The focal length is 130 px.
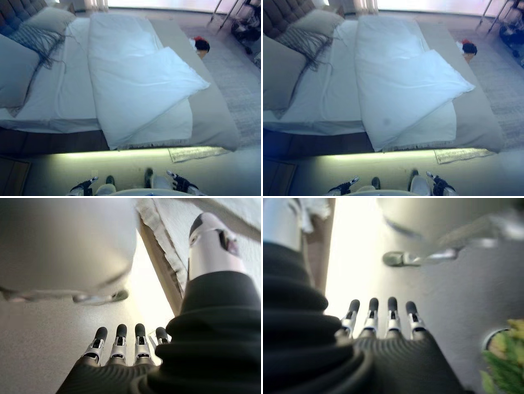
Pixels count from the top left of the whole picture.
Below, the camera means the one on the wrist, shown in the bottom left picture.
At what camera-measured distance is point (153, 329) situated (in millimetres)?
592

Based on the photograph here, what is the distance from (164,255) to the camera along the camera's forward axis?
415 millimetres

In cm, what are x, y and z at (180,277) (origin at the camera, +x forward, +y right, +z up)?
(39.9, 15.5, 5.6)

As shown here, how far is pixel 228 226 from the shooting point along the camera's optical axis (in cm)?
31.1

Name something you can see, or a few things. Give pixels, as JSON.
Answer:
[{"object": "fringed hem", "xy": [159, 240]}]

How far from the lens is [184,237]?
0.358 m

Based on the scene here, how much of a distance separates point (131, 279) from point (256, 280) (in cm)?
39.3

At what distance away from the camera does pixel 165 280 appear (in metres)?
0.454

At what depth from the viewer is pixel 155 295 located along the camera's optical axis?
0.584 m

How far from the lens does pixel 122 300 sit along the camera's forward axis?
55.5 cm

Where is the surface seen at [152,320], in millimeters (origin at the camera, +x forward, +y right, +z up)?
(589, 100, -114)

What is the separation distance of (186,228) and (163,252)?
0.090m

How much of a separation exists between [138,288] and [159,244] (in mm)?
212

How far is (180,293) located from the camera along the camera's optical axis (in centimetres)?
42.3
